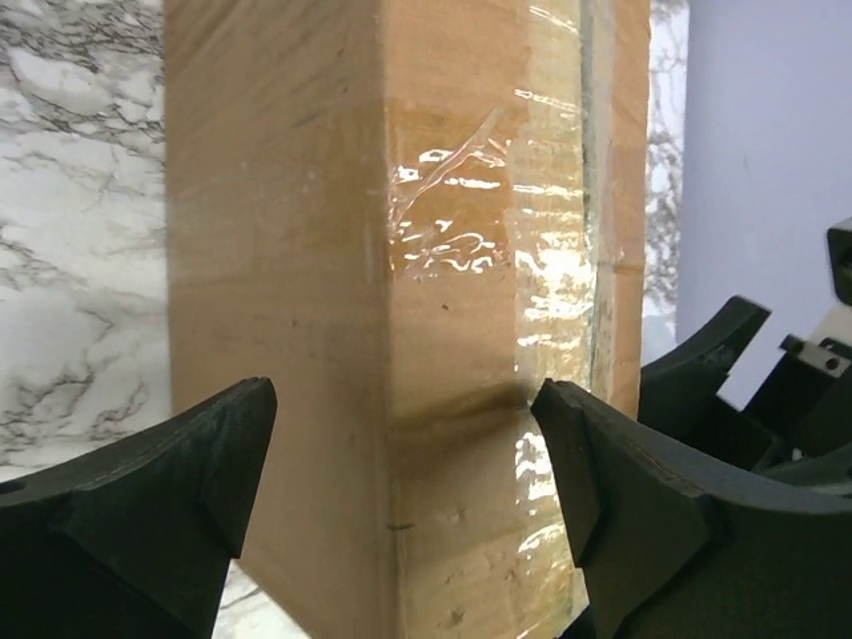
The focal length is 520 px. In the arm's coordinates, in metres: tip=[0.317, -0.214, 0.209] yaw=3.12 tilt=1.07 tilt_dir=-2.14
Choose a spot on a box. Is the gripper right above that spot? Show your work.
Box: pixel (293, 240)
Going straight down, the gripper lands at: (406, 392)
Offset right in the picture ≈ -0.019 m
Offset up in the picture ≈ 0.045 m
Picture right, in the arm's axes = (cos(yaw), sin(yaw)) = (cos(3.12), sin(3.12)) = (-1.000, 0.022)
Picture up, in the arm's axes = (-sin(yaw), cos(yaw)) = (-0.022, -1.000)
Move = offset right × picture right + offset up × picture up = -0.019 × (-1.000, 0.022) + 0.045 × (-0.022, -1.000) = (0.018, -0.045) m
New position = tip + move = (0.317, -0.214) + (0.018, -0.045) = (0.335, -0.259) m
Distance to move = √(0.018² + (-0.045)²) = 0.048 m
Lined up (within 0.02 m)? 0.048 ≥ 0.02, so no
